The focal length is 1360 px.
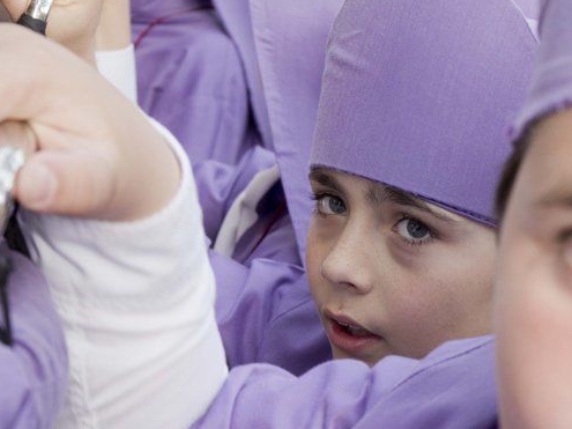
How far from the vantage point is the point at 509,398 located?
0.59 metres

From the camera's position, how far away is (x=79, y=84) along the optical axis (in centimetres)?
59

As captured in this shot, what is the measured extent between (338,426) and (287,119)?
83 cm

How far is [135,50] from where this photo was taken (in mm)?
2056

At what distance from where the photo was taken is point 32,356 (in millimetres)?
547

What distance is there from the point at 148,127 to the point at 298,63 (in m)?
1.00

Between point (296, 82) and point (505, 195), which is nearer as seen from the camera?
point (505, 195)

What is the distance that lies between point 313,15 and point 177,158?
0.99 m

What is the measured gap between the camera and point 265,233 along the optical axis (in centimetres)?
158

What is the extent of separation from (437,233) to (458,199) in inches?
1.5

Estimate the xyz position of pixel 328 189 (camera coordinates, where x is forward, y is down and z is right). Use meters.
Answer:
(1.33, -0.02, 0.04)

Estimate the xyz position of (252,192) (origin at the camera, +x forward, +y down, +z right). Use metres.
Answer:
(1.59, -0.03, -0.04)

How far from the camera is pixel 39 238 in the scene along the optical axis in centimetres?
64

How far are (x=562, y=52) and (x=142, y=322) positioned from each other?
25 cm

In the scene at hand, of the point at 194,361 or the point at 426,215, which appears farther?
the point at 426,215

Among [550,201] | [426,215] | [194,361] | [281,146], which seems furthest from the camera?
[281,146]

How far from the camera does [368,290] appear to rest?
1241mm

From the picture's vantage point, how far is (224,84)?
6.36 feet

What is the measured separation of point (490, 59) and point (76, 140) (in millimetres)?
778

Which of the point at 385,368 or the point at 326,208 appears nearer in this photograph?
the point at 385,368

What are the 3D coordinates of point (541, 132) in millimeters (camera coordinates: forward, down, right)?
(596, -36, 112)

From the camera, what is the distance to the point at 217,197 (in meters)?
1.61

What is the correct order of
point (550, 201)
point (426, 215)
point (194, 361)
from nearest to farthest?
1. point (550, 201)
2. point (194, 361)
3. point (426, 215)
